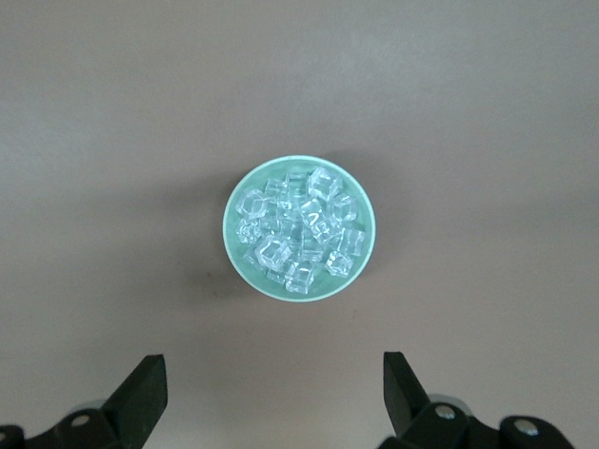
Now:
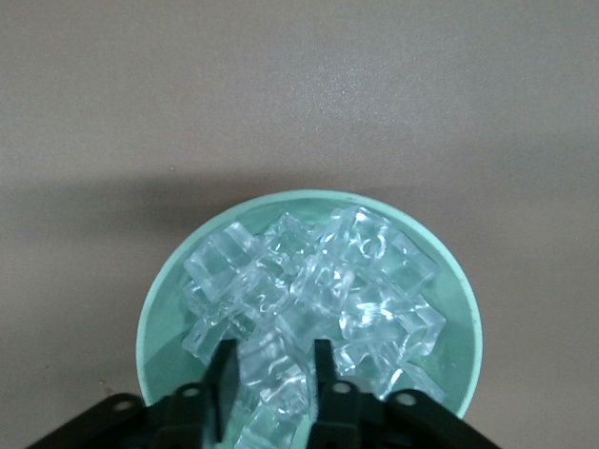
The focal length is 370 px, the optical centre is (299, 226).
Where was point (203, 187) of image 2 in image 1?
[246, 163]
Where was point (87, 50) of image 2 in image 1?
[184, 102]
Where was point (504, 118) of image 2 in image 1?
[397, 110]
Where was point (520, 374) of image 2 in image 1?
[427, 250]
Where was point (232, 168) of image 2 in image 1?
[260, 152]
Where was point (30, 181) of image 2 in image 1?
[162, 168]
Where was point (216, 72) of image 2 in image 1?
[247, 105]
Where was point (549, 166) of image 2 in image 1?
[427, 133]
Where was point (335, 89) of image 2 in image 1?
[307, 106]
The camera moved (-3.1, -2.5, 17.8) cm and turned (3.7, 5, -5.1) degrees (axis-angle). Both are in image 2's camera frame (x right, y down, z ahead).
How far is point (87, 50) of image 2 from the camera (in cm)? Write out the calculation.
In image 1: (184, 102)
Lens distortion: small
With the camera's turn undone = (184, 102) rotated by (-3.7, -5, 5.1) degrees = (161, 114)
Disparity in x = 161 - 87 = 74 px
Pixels from centre = 161 - 299 = -138 px
Depth = (focal length · move right - pixels from centre · move ahead) / disparity = (370 · (-3.1) - (-138) · 17.8) / 74 = (-1147 - (-2456.4)) / 74 = 1309.4 / 74 = 17.7 cm
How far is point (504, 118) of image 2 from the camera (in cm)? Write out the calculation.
In image 1: (397, 110)
Lens distortion: small
With the camera's turn undone = (397, 110) rotated by (-3.7, -5, 5.1) degrees = (370, 145)
Disparity in x = 370 - 504 = -134 px
Pixels from centre = 370 - 299 = 71 px
Depth = (focal length · move right - pixels from centre · move ahead) / disparity = (370 · (-3.1) - 71 · 17.8) / (-134) = (-1147 - 1263.8) / (-134) = -2410.8 / (-134) = 18.0 cm
